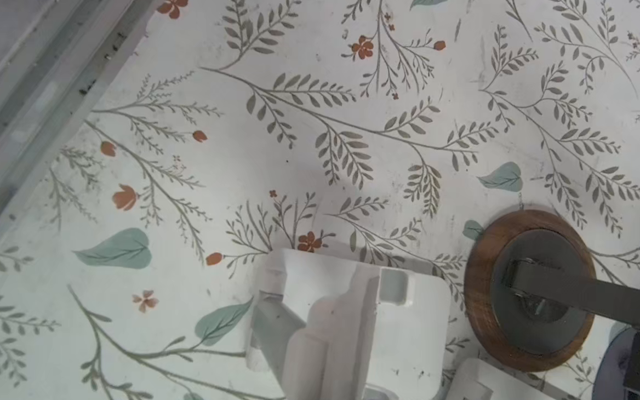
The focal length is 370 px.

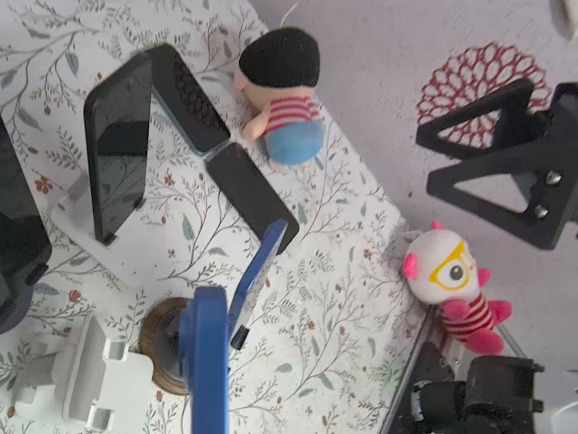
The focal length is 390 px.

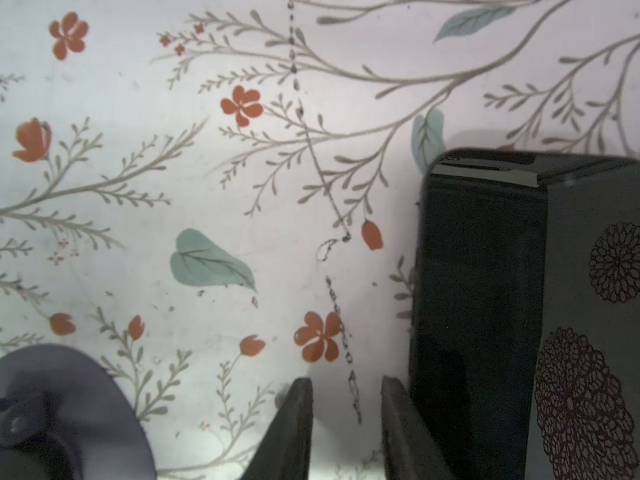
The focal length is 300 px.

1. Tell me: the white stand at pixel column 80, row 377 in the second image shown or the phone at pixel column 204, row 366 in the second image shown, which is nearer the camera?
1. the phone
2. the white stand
1.
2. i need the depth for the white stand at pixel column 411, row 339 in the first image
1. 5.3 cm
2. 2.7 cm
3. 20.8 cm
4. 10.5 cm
3.
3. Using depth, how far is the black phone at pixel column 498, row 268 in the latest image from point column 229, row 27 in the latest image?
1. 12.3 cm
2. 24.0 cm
1.
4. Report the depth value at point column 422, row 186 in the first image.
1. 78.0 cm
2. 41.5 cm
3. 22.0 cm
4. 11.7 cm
3.
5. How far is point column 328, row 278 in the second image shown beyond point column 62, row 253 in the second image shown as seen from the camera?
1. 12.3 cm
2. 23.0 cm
2.
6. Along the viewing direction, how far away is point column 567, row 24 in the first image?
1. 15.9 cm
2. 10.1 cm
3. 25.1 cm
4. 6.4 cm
3.
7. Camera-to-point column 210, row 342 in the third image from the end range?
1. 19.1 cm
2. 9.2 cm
1.
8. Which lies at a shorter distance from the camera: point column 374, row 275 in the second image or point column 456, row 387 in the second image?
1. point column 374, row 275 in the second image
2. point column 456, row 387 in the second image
2.
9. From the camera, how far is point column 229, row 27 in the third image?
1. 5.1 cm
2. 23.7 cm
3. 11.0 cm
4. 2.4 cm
3.
